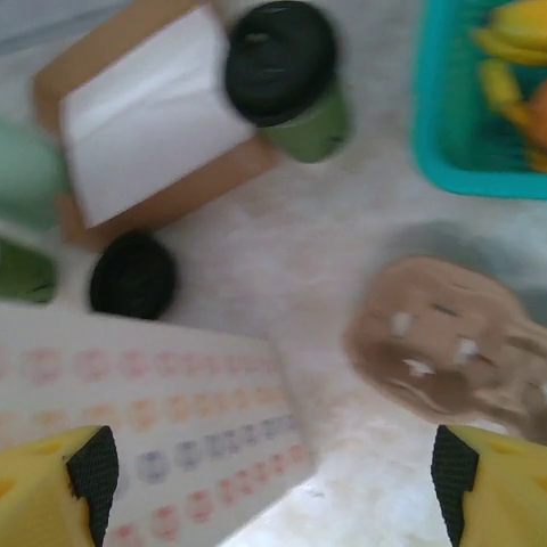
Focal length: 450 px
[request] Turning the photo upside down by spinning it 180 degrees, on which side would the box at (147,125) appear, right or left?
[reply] right
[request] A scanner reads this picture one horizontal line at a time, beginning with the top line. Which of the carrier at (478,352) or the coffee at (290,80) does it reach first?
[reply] the coffee
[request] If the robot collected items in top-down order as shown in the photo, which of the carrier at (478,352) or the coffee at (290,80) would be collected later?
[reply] the carrier
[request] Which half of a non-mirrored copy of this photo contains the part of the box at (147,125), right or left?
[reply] left
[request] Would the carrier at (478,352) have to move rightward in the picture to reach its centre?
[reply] no
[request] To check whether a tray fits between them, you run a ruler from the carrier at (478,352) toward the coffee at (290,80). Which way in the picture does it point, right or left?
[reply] left
